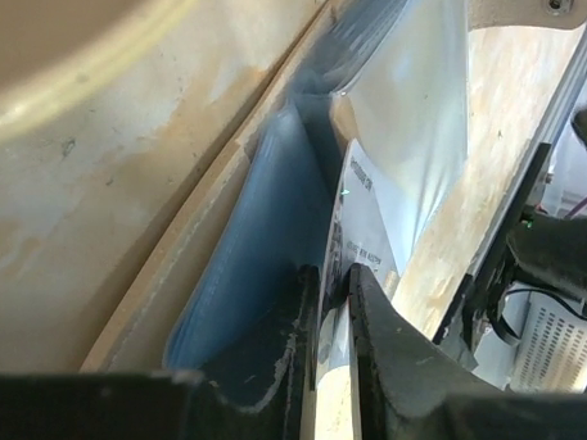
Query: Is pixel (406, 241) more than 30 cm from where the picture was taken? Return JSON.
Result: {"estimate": false}
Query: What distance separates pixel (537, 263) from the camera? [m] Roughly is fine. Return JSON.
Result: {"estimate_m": 0.16}
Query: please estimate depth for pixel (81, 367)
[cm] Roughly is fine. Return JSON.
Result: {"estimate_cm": 10}
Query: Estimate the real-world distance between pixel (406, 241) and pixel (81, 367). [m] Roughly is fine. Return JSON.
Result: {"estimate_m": 0.11}
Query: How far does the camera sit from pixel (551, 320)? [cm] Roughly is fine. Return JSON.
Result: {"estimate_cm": 76}
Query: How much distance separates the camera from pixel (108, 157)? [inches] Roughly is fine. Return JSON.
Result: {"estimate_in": 4}
